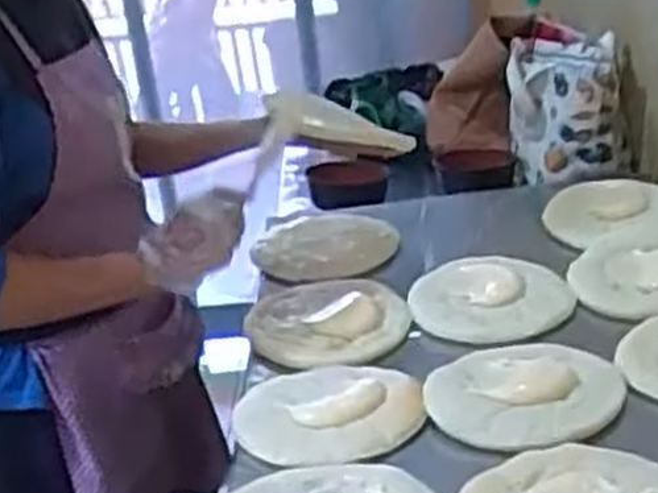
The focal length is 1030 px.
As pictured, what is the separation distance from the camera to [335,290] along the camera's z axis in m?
1.330

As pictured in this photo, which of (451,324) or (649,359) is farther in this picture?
(451,324)

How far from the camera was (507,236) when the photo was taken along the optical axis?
145.5 centimetres

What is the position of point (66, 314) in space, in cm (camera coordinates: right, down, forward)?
(-28.6, 7.6, 116.5)

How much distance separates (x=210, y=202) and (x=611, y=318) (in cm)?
49.6

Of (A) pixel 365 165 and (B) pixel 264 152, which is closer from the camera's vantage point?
(B) pixel 264 152

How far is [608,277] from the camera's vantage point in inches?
51.77

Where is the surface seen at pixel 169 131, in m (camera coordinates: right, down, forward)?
(-0.213, -0.154, 1.433)

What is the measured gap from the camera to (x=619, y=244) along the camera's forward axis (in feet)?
4.519

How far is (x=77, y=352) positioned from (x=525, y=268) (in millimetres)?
575

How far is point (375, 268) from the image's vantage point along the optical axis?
4.661 ft

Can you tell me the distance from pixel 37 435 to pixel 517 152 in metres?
0.949

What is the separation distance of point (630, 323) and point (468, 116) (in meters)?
0.881

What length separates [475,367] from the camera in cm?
113.9

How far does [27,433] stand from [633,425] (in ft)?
2.209

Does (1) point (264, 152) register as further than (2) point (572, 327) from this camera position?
Yes

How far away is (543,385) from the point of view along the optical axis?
3.455 feet

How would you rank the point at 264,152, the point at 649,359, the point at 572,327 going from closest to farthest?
the point at 649,359, the point at 572,327, the point at 264,152

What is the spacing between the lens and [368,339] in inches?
47.85

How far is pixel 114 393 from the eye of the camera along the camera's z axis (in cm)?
124.3

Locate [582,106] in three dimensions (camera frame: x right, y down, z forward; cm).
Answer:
(40.2, -22.3, 162.2)

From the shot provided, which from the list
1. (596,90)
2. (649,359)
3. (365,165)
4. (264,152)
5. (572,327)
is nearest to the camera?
(649,359)

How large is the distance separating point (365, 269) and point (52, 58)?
1.612 ft
